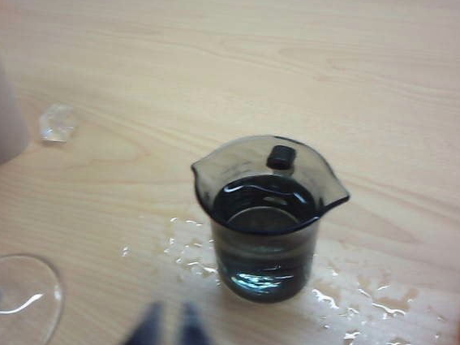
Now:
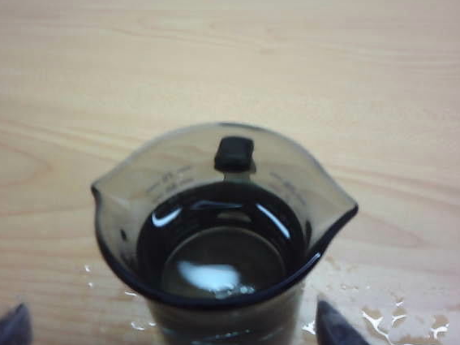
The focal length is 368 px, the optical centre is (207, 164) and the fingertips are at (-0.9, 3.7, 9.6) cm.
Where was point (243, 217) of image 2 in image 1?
[281, 201]
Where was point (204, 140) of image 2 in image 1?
[261, 146]
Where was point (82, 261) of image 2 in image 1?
[168, 219]
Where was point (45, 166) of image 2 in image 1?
[145, 151]
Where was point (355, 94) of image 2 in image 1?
[390, 122]
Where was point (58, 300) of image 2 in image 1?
[152, 240]
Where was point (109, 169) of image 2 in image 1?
[198, 158]
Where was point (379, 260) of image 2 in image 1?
[378, 247]
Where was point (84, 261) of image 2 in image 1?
[170, 219]
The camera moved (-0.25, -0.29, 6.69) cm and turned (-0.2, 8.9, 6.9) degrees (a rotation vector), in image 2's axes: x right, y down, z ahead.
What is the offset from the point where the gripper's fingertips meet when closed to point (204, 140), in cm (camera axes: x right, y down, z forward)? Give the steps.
In image 1: (261, 146)
Lens distortion: small
With the camera's turn undone = (261, 146) rotated by (0.2, -8.9, -6.9) degrees = (201, 142)
Disparity in x = 201 - 204 = -3 px, too small to triangulate
Depth by eye ≈ 20.1 cm
Right of the camera = (x - centre x) * depth / focal length = (204 - 207) * 20.1 / 368 = -0.2 cm
Down from the camera = (y - centre y) * depth / focal length = (140 - 164) * 20.1 / 368 = -1.3 cm
Offset = (right, down, depth) - fingertips = (-0.2, -1.3, 20.1) - (-0.9, 3.7, 9.6) = (0.7, -5.0, 10.5) cm
Between the fingers? no
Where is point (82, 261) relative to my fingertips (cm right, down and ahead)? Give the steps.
In image 1: (168, 219)
Lens distortion: small
With the camera's turn undone = (168, 219) rotated by (0.2, -8.9, -6.9) degrees = (116, 227)
Disparity in x = 116 - 82 = 34 px
Pixels from centre = 116 - 207 = -91 px
Depth = (focal length * move right - pixels from centre * move ahead) / disparity = (368 * (-0.25) - (-91) * 6.69) / 34 = (-92 - (-608.79)) / 34 = 516.79 / 34 = 15.2 cm
Right of the camera = (x - centre x) * depth / focal length = (82 - 207) * 15.2 / 368 = -5.2 cm
Down from the camera = (y - centre y) * depth / focal length = (261 - 164) * 15.2 / 368 = 4.0 cm
Offset = (right, down, depth) - fingertips = (-5.2, 4.0, 15.2) - (-0.9, 3.7, 9.6) = (-4.3, 0.3, 5.6) cm
Between the fingers? no
